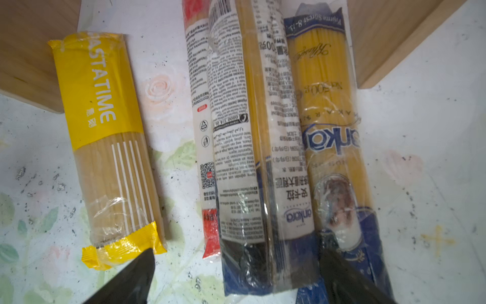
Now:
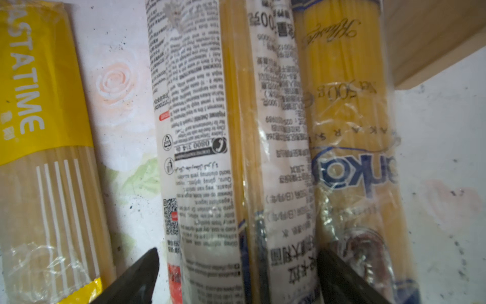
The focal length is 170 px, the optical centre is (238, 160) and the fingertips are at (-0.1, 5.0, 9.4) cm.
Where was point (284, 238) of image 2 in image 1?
[283, 172]
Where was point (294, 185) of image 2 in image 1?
[289, 142]
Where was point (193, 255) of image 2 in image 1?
[227, 186]
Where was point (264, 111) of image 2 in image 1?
[269, 98]
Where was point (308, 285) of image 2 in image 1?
[300, 205]
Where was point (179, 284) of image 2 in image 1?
[212, 220]
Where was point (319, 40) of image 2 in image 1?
[304, 57]
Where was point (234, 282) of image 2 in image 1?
[254, 197]
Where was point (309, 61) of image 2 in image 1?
[299, 70]
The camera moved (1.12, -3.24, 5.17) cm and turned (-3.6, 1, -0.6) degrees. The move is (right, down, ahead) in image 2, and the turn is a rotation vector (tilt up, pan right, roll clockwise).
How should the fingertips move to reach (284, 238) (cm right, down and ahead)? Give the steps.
Match in image 1: (283, 172)
Lens distortion: small
With the camera's turn undone = (283, 172) rotated by (3.6, -1, 0.6) degrees = (280, 162)
Parallax in y = 162 - 238 = -76 px
Pixels from centre = 162 - 160 = 2 px
Depth = (focal length * move down - pixels from centre * move ahead) / parallax = (170 * (-3.24) - 2 * 5.17) / (-76) = (-550.8 - 10.34) / (-76) = -561.14 / (-76) = 7.4 cm
Right of the camera ~ 2.0 cm
Down from the camera ~ 3.1 cm
Offset = (right, down, depth) - fingertips = (2.0, 3.1, 7.4) - (-0.1, 5.0, 9.4) = (2.1, -1.9, -2.0) cm
If I closed now, would that point be between the fingertips? no
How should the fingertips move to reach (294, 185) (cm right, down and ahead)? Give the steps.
Match in image 1: (289, 142)
Lens distortion: small
With the camera's turn undone = (289, 142) rotated by (3.6, -1, 0.6) degrees = (286, 132)
Parallax in y = 132 - 185 = -53 px
Pixels from centre = 132 - 160 = -28 px
Depth = (focal length * move down - pixels from centre * move ahead) / parallax = (170 * (-3.24) - (-28) * 5.17) / (-53) = (-550.8 - (-144.76)) / (-53) = -406.04 / (-53) = 7.7 cm
Right of the camera = (x - centre x) * depth / focal length = (294 - 238) * 7.7 / 170 = 2.5 cm
Down from the camera = (y - centre y) * depth / focal length = (185 - 160) * 7.7 / 170 = 1.1 cm
Offset = (right, down, depth) - fingertips = (2.5, 1.1, 7.7) - (-0.1, 5.0, 9.4) = (2.6, -3.9, -1.7) cm
If I closed now, would that point be between the fingertips? no
